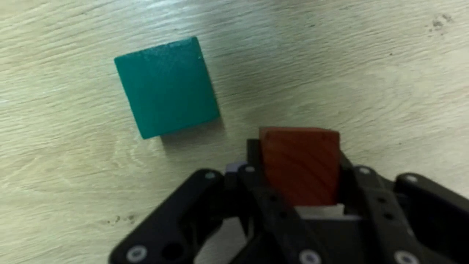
Does the orange block at (301, 168) appear to the left or to the right of the green block at (168, 88) in the frame? right
Is the measured width of the green block at (168, 88) above 3 centimetres? yes
Which way in the image, up or down, should the robot move the orange block at (301, 168) to put it at the green block at (168, 88)? up
